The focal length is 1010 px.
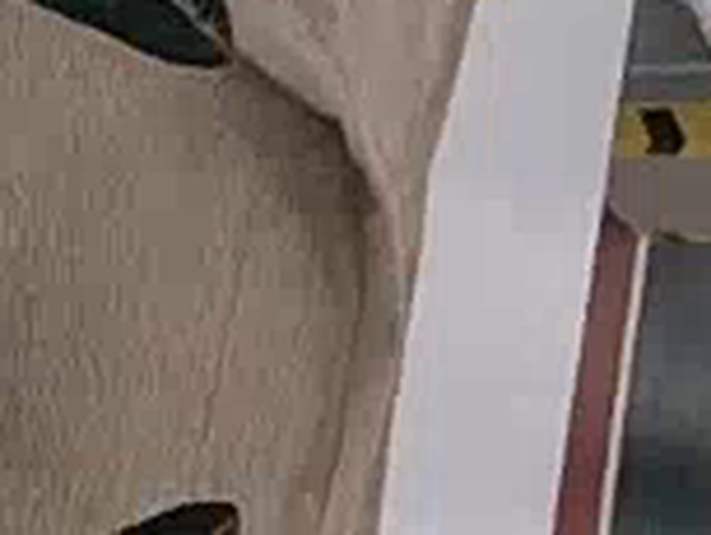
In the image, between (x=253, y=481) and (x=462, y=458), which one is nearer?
(x=253, y=481)

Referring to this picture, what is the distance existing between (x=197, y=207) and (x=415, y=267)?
4.41 inches

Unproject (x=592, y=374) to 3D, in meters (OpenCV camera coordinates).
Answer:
(0.679, 0.310, 2.858)

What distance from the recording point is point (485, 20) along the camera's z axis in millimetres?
438

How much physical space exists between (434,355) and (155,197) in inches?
6.69

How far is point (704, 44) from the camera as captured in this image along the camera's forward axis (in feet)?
7.079

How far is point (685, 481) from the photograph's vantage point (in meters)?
3.780

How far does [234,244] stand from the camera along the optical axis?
0.305 metres

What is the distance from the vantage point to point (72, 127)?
26.1 cm

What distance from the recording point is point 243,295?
310 mm

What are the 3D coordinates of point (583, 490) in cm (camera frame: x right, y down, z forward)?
(64.8, 64.4, 284.2)

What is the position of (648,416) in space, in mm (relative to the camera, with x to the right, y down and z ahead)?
(996, 515, 3357)

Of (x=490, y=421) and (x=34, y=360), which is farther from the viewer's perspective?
(x=490, y=421)

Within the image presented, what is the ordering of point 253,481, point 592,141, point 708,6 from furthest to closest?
1. point 708,6
2. point 592,141
3. point 253,481

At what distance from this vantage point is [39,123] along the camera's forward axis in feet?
0.835

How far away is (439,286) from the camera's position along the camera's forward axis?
419 mm

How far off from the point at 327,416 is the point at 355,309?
0.037 metres

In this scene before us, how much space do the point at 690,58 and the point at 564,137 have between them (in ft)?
5.968

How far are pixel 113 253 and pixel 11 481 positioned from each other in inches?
2.28

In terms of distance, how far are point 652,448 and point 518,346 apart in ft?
10.287

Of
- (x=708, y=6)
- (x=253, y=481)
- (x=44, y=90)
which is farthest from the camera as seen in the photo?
(x=708, y=6)

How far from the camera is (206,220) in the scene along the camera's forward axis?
29.6 centimetres

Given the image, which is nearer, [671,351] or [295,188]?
[295,188]
